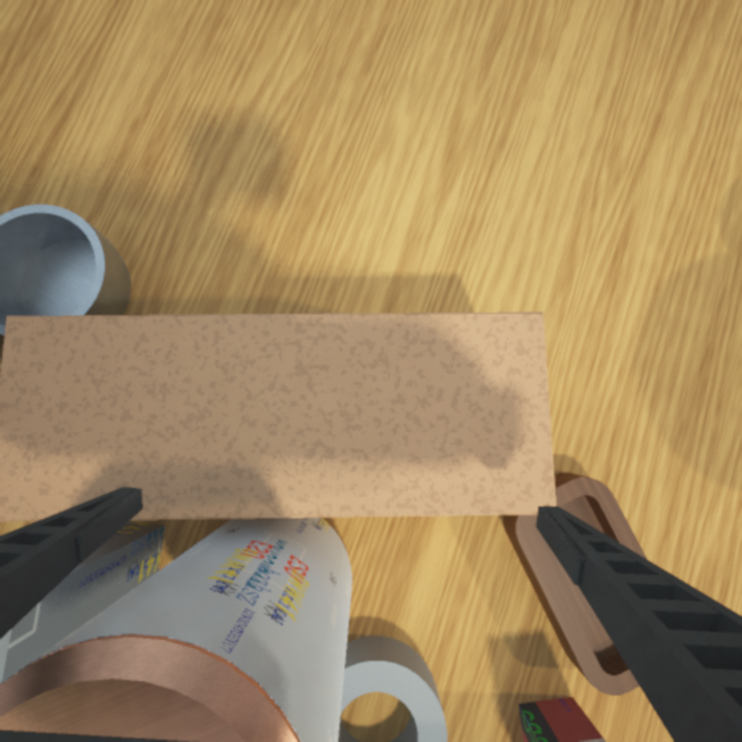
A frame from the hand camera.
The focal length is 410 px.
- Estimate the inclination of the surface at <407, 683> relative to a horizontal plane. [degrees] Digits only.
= 0
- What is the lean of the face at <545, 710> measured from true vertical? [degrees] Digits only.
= 0
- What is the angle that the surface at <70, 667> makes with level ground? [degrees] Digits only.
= 45
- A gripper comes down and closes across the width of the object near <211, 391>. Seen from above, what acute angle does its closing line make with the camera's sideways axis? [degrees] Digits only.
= 85
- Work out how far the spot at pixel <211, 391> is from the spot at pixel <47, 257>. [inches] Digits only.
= 5
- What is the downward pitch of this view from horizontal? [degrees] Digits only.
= 83
